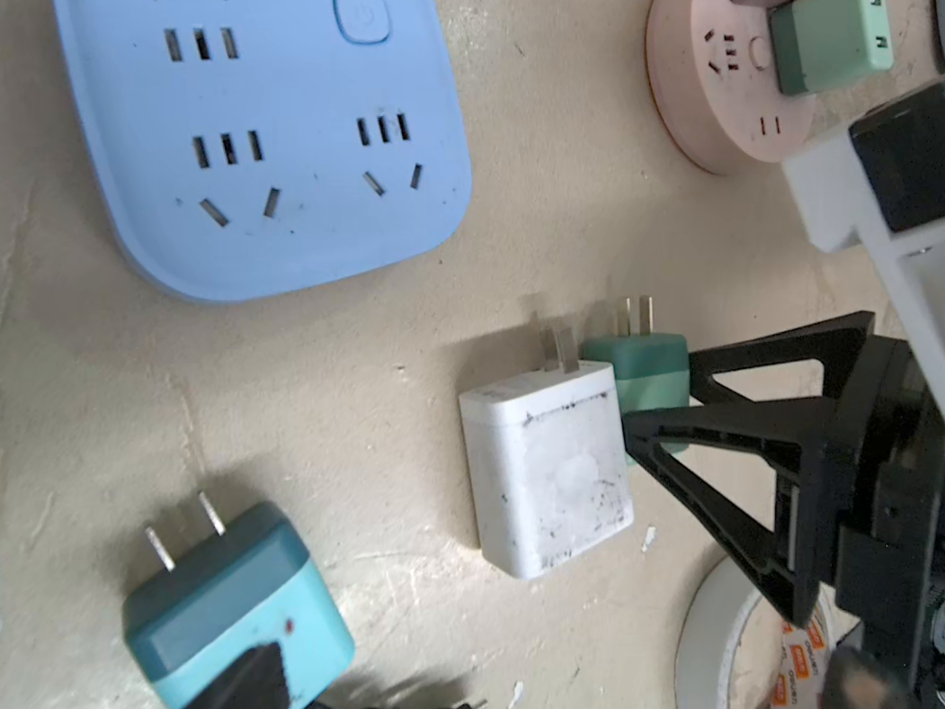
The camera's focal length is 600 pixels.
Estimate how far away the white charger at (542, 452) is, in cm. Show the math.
Actual size ≈ 5.6 cm
Edges: (469, 463), (623, 440)
Size in the image = √((623 - 469)² + (463 - 440)²) = 156 px
Depth = focal length × actual size / size in the image = 600 × 5.6 / 156 = 21.5 cm
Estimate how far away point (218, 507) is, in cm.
17.3
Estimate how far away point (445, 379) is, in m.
0.217
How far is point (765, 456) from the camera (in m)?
0.179
